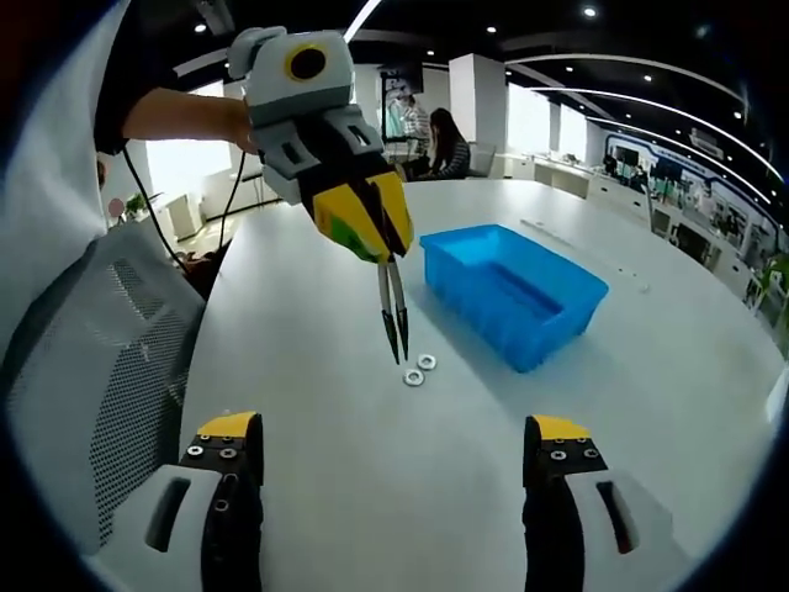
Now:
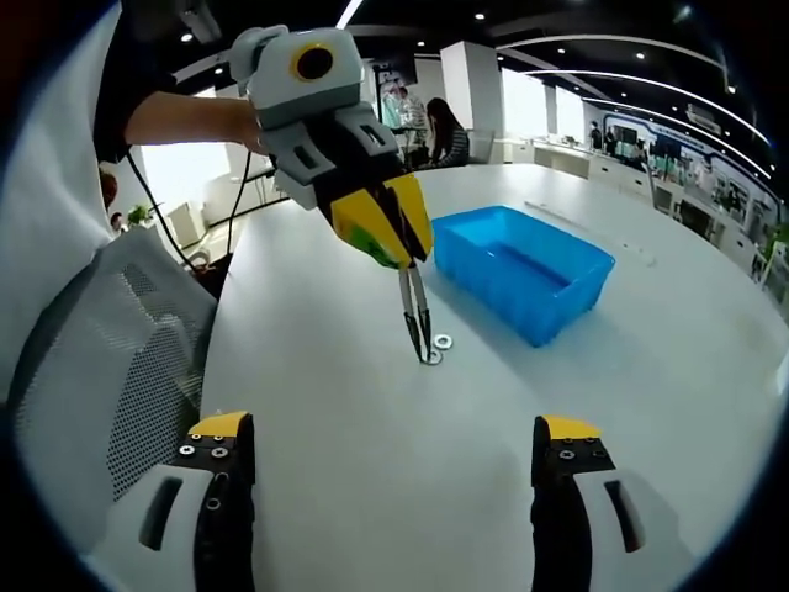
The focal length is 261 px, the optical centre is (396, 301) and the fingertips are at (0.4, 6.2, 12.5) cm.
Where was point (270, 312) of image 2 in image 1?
[258, 315]
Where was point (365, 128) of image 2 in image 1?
[352, 129]
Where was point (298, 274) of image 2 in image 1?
[289, 277]
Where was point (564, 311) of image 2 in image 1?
[553, 336]
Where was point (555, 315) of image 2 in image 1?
[543, 339]
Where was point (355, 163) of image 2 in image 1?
[340, 160]
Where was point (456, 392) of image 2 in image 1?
[438, 413]
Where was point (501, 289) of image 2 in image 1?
[489, 311]
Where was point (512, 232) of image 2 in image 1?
[505, 252]
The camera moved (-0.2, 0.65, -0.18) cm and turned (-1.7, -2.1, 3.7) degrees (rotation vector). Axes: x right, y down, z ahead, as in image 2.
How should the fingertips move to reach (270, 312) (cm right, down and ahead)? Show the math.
Same point in image 1: (258, 315)
Lens distortion: small
Corrected for the turn = (258, 315) rotated by (1.7, 2.1, -3.7) degrees = (271, 315)
Shift in y = 315 - 312 = 3 px, too small to triangulate
Depth by eye: about 25.3 cm
Right of the camera: about -13.3 cm
Down from the camera: about 1.2 cm
From the fingertips = (right, down, depth) - fingertips = (-13.3, 1.2, 25.3) - (0.4, 6.2, 12.5) = (-13.7, -5.0, 12.8) cm
Would closing now pinch that exact spot? no
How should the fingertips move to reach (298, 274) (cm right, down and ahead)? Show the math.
Same point in image 1: (289, 277)
Lens distortion: small
Corrected for the turn = (289, 277) rotated by (1.7, 2.1, -3.7) degrees = (298, 276)
Shift in y = 276 - 274 = 2 px, too small to triangulate
Depth by eye: about 31.1 cm
Right of the camera: about -12.2 cm
Down from the camera: about -3.4 cm
From the fingertips = (right, down, depth) - fingertips = (-12.2, -3.4, 31.1) - (0.4, 6.2, 12.5) = (-12.6, -9.6, 18.6) cm
Would closing now pinch that exact spot? no
